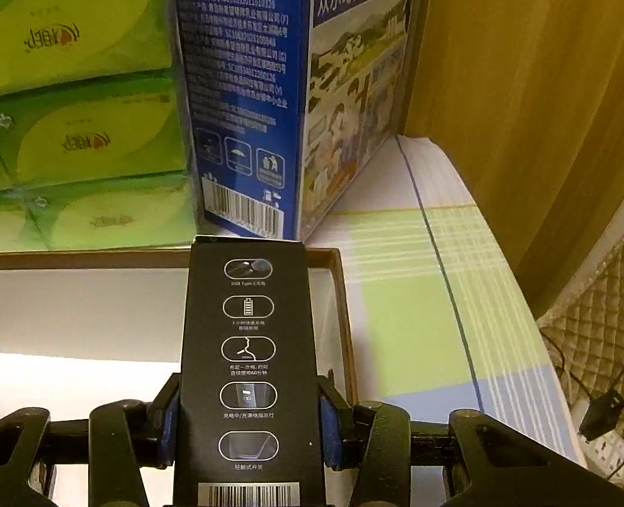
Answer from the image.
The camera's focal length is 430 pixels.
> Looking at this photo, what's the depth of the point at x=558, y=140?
It's about 53 cm away.
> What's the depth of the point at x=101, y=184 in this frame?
I'd say 28 cm.
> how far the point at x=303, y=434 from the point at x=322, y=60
I'd say 21 cm.
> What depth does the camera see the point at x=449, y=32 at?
39 cm, roughly.
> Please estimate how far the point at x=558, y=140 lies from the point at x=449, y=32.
25 cm
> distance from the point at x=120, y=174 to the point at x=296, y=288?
Just about 20 cm.
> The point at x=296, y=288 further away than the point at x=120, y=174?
No
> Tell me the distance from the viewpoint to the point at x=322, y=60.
It's 25 cm away.
